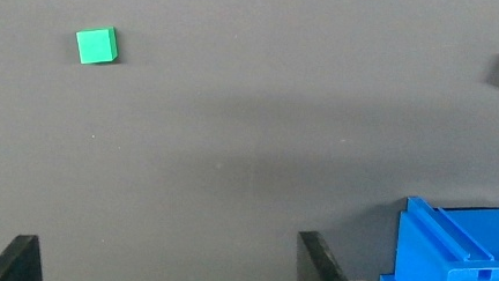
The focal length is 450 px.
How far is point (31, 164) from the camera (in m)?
0.56
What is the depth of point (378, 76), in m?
0.54
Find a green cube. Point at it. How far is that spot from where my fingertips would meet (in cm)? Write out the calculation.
Where the fingertips would meet: pixel (170, 263), depth ≈ 16.4 cm
Green cube: pixel (96, 43), depth ≈ 49.4 cm
Forward = object depth - fingertip depth = 49.4 - 16.4 = 33.0 cm
Right of the fingertips ≈ -10.3 cm
Down from the fingertips ≈ -11.8 cm
Distance = sqrt(forward^2 + right^2 + down^2) = sqrt(33.0^2 + (-10.3)^2 + (-11.8)^2) = 36.5 cm
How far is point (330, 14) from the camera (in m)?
0.52
